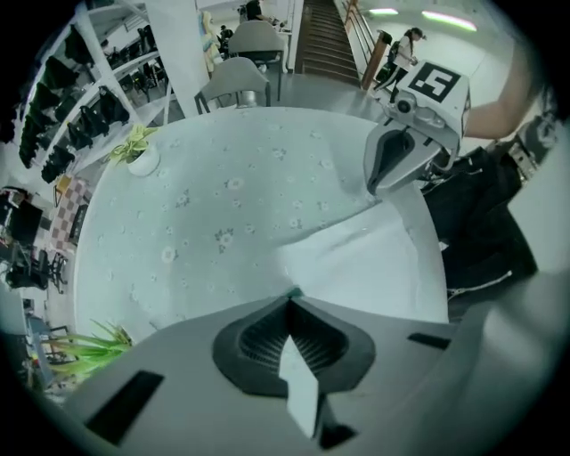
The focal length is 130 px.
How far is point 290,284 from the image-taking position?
0.145 meters

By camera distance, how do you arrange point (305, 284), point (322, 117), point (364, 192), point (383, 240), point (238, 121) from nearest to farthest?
1. point (305, 284)
2. point (383, 240)
3. point (364, 192)
4. point (238, 121)
5. point (322, 117)

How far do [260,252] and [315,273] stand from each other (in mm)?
69

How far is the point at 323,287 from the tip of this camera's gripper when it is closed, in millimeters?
53

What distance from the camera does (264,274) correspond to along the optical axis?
146mm

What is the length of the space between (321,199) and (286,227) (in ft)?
0.217

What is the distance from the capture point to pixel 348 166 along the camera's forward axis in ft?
0.691

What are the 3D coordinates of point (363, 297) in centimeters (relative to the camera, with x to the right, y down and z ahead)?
(9.8, 8.7, 14.6)

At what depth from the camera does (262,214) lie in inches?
6.63

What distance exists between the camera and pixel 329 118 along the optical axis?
261 millimetres

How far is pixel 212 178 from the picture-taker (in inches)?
7.07

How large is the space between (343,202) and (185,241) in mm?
222

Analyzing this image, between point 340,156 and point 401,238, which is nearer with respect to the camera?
point 401,238

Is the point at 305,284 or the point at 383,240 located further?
the point at 383,240

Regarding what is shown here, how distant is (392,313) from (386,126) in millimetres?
263

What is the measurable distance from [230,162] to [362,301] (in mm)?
275

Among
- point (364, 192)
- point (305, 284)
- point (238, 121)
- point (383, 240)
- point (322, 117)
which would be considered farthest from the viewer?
point (322, 117)

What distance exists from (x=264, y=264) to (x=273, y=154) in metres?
0.172

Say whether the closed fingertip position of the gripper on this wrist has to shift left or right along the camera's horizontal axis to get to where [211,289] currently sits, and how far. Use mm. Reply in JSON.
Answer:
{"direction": "left", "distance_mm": 94}

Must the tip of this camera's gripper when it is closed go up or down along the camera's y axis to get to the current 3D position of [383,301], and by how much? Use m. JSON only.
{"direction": "down", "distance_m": 0.044}

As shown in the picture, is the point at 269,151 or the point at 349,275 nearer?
the point at 349,275

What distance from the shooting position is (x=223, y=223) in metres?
0.160

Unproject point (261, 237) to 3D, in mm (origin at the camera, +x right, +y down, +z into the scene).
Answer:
(-31, 9, 159)

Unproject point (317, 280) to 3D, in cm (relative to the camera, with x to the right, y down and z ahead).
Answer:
(3.6, 6.0, 14.9)

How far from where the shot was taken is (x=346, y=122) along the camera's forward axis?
0.262m

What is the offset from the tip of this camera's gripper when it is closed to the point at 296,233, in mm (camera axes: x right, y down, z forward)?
(4, -49, 55)

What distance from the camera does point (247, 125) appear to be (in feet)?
0.742
